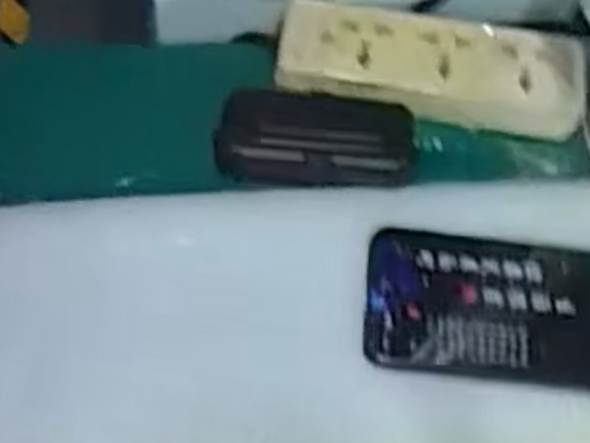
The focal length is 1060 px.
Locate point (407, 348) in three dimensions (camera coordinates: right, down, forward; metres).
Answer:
(0.056, 0.064, 0.537)

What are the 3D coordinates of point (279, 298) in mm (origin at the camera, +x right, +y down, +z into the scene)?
(-8, 40, 547)

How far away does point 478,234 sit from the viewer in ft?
1.85

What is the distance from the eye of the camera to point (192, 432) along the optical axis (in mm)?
530

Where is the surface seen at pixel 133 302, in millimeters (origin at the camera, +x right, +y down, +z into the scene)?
(-84, 42, 546)

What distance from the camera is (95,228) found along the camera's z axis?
0.56m

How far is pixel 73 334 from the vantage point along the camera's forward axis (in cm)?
53.9

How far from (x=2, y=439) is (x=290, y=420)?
143mm

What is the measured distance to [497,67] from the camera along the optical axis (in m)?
0.60

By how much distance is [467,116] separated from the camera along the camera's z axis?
0.60m

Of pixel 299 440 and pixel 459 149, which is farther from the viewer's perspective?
pixel 459 149

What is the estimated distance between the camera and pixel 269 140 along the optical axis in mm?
573

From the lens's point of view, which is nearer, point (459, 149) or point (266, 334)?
point (266, 334)

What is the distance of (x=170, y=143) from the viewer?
59.1cm

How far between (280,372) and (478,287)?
4.32 inches

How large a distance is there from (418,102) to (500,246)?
95 mm

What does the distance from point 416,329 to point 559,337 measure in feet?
0.23

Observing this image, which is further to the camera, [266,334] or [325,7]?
[325,7]

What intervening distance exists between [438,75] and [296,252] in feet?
0.42

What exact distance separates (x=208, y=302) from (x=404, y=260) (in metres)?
0.10

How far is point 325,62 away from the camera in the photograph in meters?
0.60
